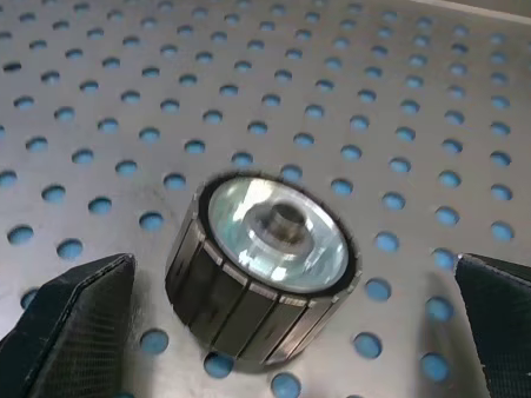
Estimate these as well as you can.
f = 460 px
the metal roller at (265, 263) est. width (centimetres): 3.5
